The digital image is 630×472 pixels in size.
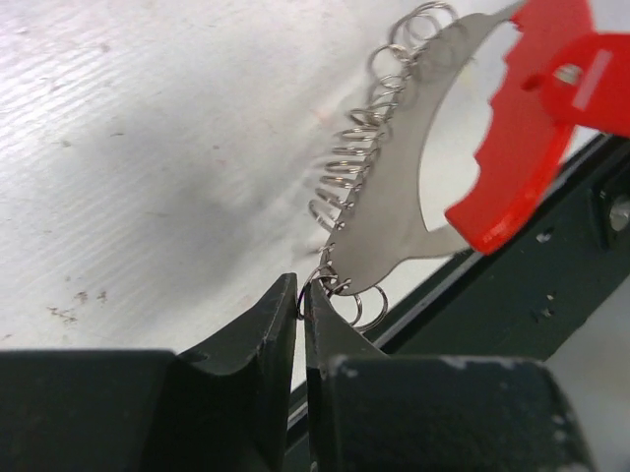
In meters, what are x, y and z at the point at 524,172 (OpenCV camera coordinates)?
(0.066, -0.021, 0.120)

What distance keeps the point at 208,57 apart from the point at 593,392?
47.7 cm

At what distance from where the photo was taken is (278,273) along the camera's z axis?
20.4 cm

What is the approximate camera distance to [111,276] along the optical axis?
0.555 feet

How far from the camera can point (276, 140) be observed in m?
0.18

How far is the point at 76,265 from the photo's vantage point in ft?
0.53

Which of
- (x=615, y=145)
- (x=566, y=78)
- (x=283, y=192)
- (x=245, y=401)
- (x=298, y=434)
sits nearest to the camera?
(x=245, y=401)

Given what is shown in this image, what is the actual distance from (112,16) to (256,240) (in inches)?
4.29

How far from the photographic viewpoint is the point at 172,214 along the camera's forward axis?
17.3cm

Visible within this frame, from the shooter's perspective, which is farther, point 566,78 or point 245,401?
point 566,78

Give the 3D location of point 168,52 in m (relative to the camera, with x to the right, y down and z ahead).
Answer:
(-0.059, -0.076, 0.156)

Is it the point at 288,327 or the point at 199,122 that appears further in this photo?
the point at 199,122

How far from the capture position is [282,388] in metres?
0.10

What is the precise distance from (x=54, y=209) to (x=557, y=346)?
38.9 centimetres

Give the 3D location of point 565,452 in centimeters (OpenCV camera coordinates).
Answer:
(1.9, 1.6, 2.9)

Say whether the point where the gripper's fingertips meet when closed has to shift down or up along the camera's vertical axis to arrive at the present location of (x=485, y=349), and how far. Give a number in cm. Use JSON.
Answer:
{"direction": "down", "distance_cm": 6.8}

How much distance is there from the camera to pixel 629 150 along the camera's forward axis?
31.7 cm

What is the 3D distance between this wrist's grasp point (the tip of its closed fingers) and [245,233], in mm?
54

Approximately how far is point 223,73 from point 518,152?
0.399ft

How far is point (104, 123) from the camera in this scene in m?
0.15

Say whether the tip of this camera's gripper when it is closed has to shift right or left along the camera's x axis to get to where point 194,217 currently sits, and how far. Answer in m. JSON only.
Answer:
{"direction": "left", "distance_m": 0.050}

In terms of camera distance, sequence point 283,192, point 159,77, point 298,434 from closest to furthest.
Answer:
1. point 159,77
2. point 283,192
3. point 298,434

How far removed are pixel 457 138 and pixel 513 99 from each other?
9.9 centimetres

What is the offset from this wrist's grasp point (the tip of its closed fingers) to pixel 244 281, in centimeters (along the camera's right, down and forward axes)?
(-3.0, 0.4, 4.8)

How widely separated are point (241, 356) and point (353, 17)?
0.571 feet

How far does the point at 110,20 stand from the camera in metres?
0.14

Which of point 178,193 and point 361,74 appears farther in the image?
point 361,74
